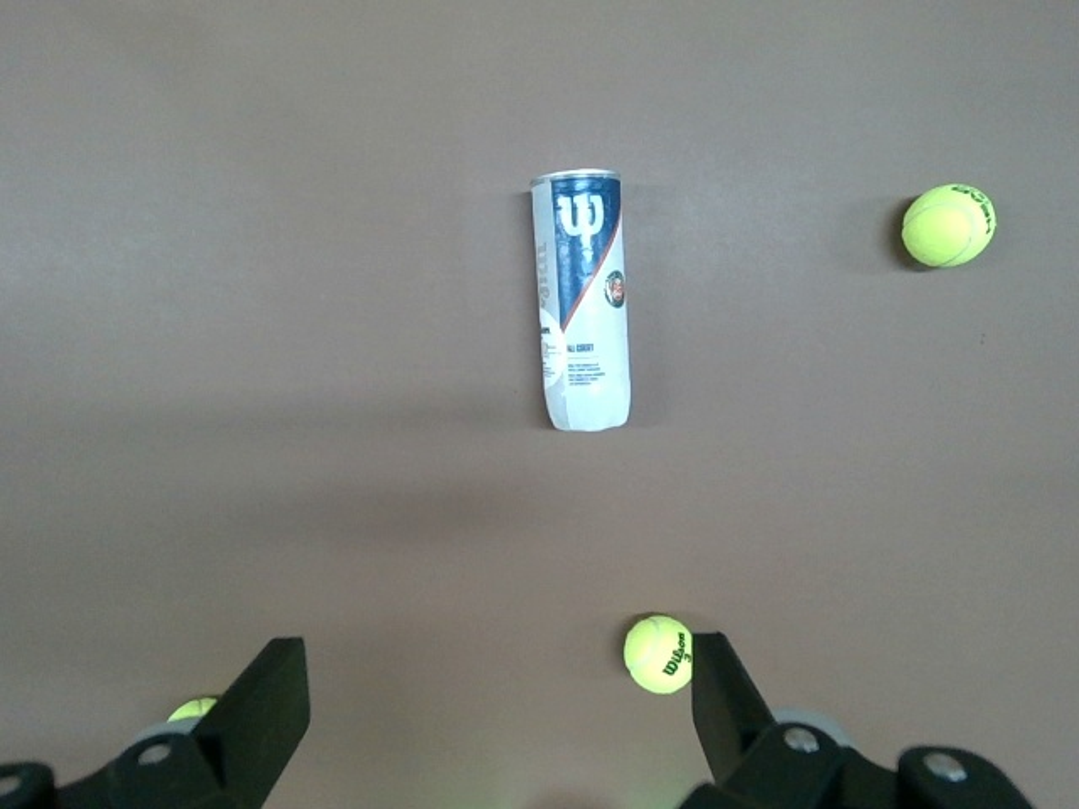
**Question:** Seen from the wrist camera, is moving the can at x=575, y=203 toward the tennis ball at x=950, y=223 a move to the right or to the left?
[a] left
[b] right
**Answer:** b

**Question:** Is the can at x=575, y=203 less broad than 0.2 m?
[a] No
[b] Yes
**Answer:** b

